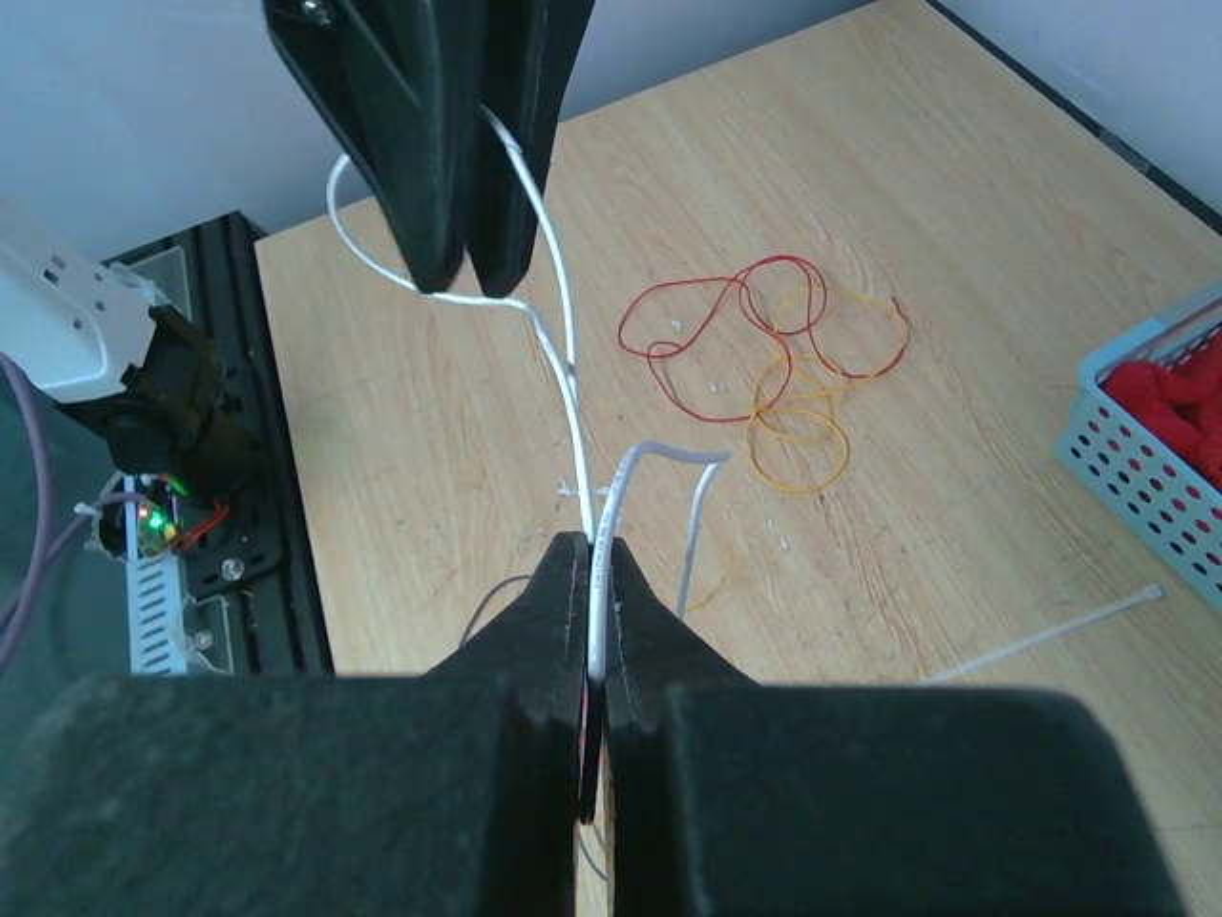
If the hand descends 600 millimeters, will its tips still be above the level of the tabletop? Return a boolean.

false

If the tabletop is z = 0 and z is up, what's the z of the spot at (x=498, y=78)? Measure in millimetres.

361 millimeters

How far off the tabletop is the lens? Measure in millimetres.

451 millimeters

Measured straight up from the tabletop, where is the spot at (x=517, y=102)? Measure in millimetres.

357 millimeters

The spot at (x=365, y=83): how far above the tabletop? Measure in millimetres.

367 millimeters

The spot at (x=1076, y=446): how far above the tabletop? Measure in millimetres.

29 millimeters

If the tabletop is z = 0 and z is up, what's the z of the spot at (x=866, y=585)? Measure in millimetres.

0 millimeters

